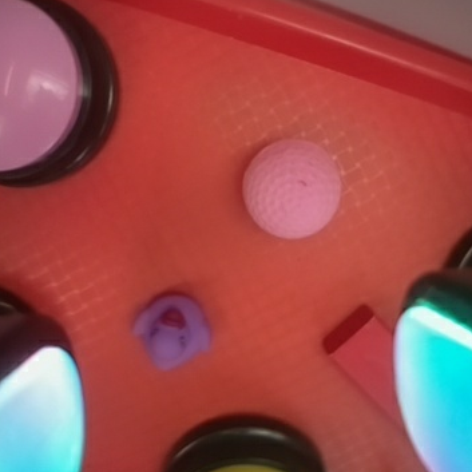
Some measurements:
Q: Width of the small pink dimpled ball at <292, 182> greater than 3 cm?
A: yep
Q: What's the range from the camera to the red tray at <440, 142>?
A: 21.1 cm
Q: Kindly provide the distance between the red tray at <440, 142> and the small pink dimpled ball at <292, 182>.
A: 8.6 cm
